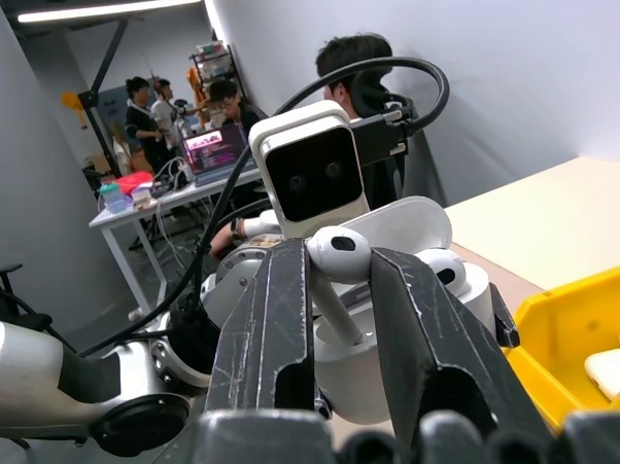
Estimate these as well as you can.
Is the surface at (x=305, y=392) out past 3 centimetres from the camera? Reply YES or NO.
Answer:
YES
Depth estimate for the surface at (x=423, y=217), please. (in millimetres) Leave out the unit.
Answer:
156
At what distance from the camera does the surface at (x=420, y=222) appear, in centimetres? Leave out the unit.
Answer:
15.6
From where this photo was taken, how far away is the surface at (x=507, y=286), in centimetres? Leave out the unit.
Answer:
50.3
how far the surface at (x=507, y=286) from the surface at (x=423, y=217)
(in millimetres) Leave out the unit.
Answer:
408
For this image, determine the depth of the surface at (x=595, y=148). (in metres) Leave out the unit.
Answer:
0.797
